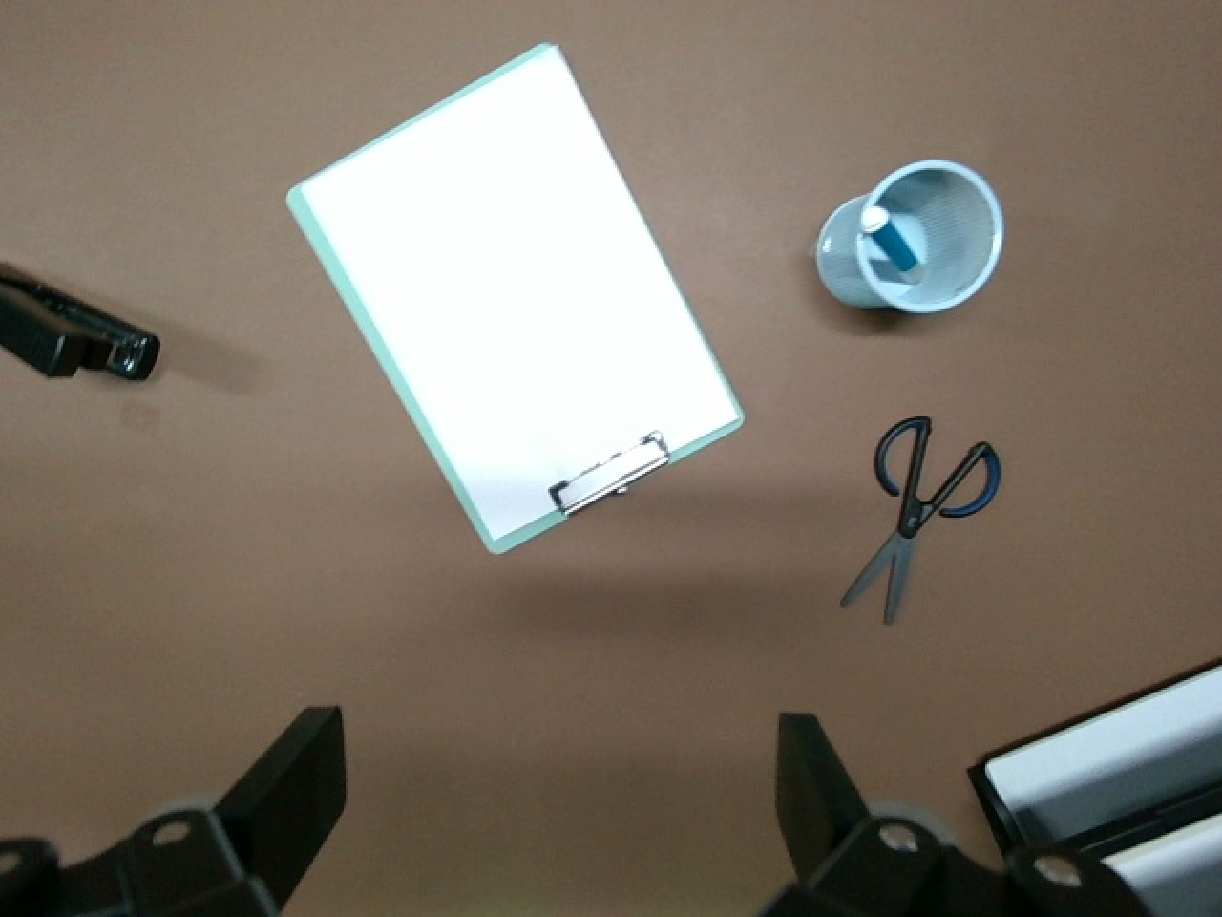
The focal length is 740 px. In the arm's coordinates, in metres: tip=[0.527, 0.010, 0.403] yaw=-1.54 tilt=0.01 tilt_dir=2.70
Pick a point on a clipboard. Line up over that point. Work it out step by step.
Clipboard: pixel (482, 239)
Going straight down, the gripper lands at: (598, 474)
Gap right in the image ≈ -0.082 m
Gap up in the image ≈ 0.174 m
Image right, in the arm's axes = (cos(yaw), sin(yaw)) = (cos(-1.54), sin(-1.54)) = (0.031, -1.000)
Image up, in the arm's axes = (-sin(yaw), cos(yaw)) = (1.000, 0.031)
Move = gap right × image right + gap up × image up = -0.082 × (0.031, -1.000) + 0.174 × (1.000, 0.031) = (0.171, 0.087) m
New position = tip + move = (0.527, 0.010) + (0.171, 0.087) = (0.698, 0.097) m
Length of the move = √(0.171² + 0.087²) = 0.192 m
Lined up before moving (within 0.02 m)? 0.192 ≥ 0.02, so no
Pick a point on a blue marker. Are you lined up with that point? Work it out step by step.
Blue marker: pixel (875, 220)
Going straight down, the gripper lands at: (598, 474)
Gap right in the image ≈ 0.167 m
Gap up in the image ≈ 0.163 m
Image right, in the arm's axes = (cos(yaw), sin(yaw)) = (cos(-1.54), sin(-1.54)) = (0.031, -1.000)
Image up, in the arm's axes = (-sin(yaw), cos(yaw)) = (1.000, 0.031)
Move = gap right × image right + gap up × image up = 0.167 × (0.031, -1.000) + 0.163 × (1.000, 0.031) = (0.168, -0.162) m
New position = tip + move = (0.527, 0.010) + (0.168, -0.162) = (0.695, -0.152) m
Length of the move = √(0.168² + (-0.162)²) = 0.233 m
Lined up (within 0.02 m)? 0.233 ≥ 0.02, so no
